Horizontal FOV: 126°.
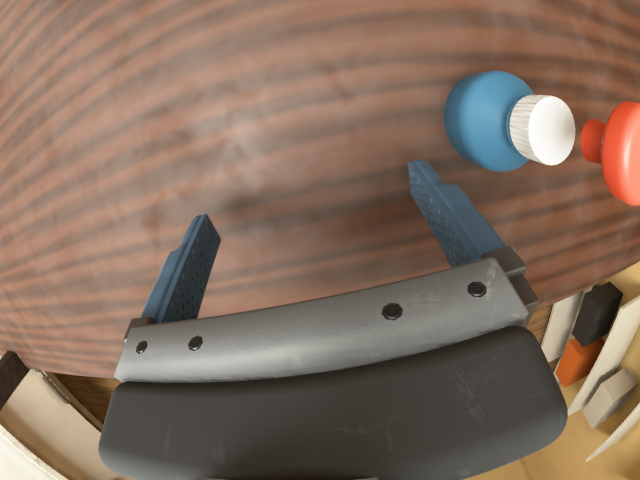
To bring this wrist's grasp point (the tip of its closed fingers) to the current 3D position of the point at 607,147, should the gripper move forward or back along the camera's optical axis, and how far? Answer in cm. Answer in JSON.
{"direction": "back", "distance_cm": 10.0}

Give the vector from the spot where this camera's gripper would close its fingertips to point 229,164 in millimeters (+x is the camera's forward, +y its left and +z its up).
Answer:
(14, 48, 26)

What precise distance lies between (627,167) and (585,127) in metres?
0.03

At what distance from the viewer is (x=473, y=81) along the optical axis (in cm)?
12.4

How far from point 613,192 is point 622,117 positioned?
0.03 metres

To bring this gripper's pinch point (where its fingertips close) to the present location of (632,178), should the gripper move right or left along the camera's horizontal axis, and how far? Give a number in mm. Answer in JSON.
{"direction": "right", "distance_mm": 99}

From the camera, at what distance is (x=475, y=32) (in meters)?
0.13

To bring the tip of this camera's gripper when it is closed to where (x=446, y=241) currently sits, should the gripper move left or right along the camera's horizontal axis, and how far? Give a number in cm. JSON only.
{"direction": "right", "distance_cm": 5.6}

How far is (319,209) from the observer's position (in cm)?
17.9

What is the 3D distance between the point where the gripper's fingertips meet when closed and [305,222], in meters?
0.03

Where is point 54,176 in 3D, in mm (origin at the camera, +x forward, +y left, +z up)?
(166, 221, 53)

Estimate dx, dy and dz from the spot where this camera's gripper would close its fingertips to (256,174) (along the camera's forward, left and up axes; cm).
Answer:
(1.7, 3.2, 1.9)

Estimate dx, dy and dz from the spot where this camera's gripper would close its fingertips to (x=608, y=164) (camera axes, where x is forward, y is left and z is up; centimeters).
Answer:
(-9.9, -9.4, 0.3)

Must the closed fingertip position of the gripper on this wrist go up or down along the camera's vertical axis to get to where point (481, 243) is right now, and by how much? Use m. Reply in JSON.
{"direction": "down", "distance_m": 0.021}

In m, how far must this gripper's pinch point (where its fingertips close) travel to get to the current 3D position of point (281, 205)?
0.03

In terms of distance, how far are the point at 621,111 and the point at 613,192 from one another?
0.03m

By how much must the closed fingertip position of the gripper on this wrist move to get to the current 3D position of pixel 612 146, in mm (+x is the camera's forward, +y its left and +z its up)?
(-102, -93, 7)

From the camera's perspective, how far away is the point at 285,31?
0.437 feet

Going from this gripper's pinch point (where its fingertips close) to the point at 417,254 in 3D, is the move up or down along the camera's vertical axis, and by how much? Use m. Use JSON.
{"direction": "down", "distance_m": 0.030}

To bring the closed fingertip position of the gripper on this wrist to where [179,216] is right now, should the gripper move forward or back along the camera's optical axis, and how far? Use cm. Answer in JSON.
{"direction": "forward", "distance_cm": 2.9}
